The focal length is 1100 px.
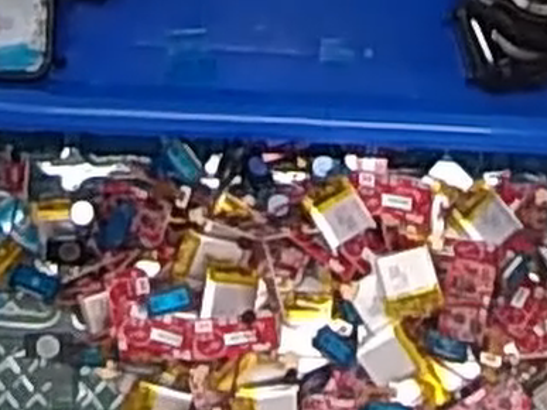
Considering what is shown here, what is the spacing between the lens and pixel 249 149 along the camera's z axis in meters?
0.365

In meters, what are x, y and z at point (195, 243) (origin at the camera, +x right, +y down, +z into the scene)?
(-0.025, 0.012, 0.348)

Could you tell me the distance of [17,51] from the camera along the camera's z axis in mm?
361

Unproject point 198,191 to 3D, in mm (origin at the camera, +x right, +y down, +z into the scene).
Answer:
(-24, -4, 359)

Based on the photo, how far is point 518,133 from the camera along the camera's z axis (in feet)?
1.238

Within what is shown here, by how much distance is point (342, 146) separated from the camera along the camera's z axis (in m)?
0.373

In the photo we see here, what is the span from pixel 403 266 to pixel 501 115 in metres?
0.069

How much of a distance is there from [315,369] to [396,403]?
0.094 feet

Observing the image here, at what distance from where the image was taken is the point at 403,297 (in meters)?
0.348

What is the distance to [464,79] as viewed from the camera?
0.373 metres

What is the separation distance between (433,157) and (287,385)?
9.2cm

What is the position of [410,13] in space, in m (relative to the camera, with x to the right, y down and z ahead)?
(0.046, -0.065, 0.373)

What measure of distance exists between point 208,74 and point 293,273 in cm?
7.4

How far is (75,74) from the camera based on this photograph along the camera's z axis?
0.365 m

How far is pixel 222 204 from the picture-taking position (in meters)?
0.352

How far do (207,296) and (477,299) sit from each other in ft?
0.281

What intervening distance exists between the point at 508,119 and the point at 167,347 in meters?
0.139

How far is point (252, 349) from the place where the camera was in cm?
34.8
